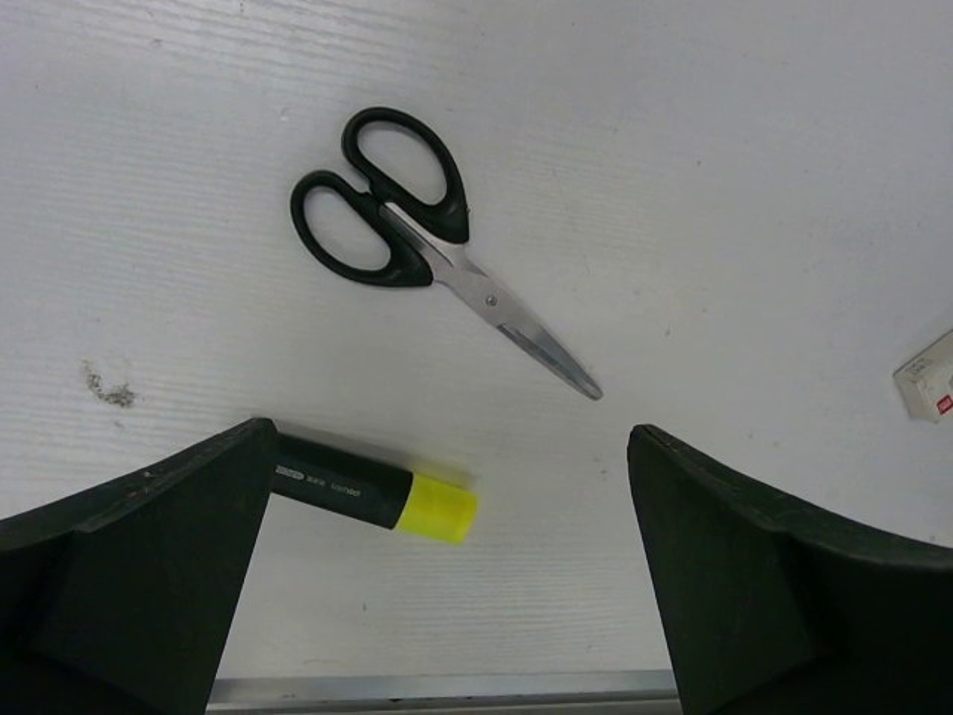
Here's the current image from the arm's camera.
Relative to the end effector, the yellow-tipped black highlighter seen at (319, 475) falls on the left.
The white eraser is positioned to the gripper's right.
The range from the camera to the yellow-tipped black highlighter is 238 mm.
